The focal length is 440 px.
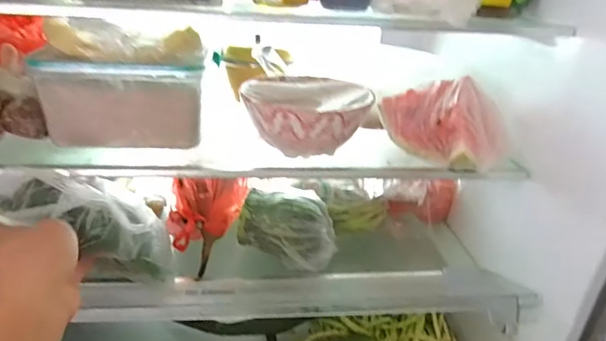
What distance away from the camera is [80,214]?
48.8 cm

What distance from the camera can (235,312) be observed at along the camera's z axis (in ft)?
1.602

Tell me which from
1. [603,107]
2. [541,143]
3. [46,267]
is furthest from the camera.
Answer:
[541,143]

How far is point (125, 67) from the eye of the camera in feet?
1.605

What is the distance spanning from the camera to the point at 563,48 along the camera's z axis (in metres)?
0.524

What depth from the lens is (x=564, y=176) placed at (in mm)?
550

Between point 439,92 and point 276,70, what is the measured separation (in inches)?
8.74

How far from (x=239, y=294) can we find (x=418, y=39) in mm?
580

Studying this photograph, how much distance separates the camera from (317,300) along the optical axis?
1.710 feet

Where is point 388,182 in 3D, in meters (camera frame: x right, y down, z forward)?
(0.117, 0.017, 0.612)

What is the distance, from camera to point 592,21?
481 mm

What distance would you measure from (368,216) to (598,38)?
374 millimetres

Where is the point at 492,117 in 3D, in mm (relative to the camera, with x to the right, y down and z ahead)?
(220, -61, 525)

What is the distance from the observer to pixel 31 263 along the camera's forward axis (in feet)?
1.217

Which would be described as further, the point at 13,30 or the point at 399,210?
the point at 399,210

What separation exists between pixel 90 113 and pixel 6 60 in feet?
0.580

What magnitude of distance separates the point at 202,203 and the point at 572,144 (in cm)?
46.9

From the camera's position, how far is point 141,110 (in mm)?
513

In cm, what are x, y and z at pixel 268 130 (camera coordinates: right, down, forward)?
(-4.0, -4.6, 51.5)

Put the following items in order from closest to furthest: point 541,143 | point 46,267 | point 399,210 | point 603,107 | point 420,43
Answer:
point 46,267 < point 603,107 < point 541,143 < point 399,210 < point 420,43

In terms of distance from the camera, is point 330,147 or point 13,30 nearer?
point 330,147

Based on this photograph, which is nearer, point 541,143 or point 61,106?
point 61,106

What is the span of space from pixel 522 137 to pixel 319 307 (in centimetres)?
35.0
